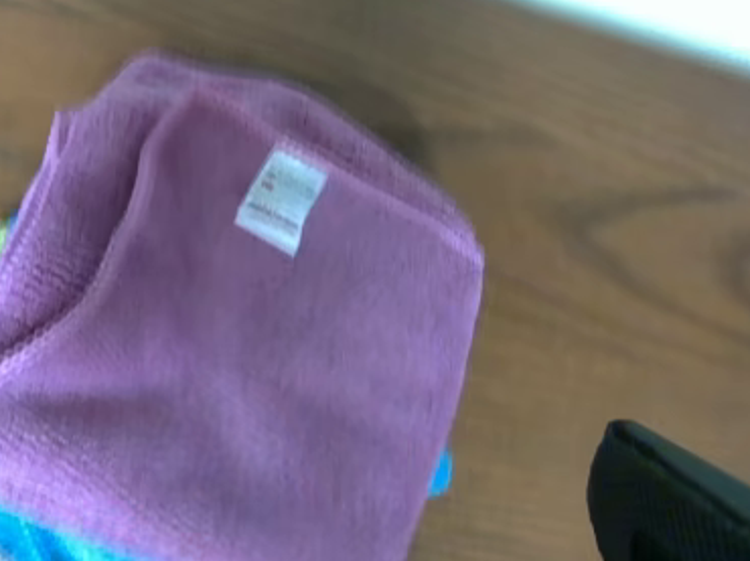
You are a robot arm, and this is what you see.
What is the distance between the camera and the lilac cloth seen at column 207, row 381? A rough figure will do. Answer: ~7 in
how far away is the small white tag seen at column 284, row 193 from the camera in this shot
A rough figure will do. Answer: ~8 in
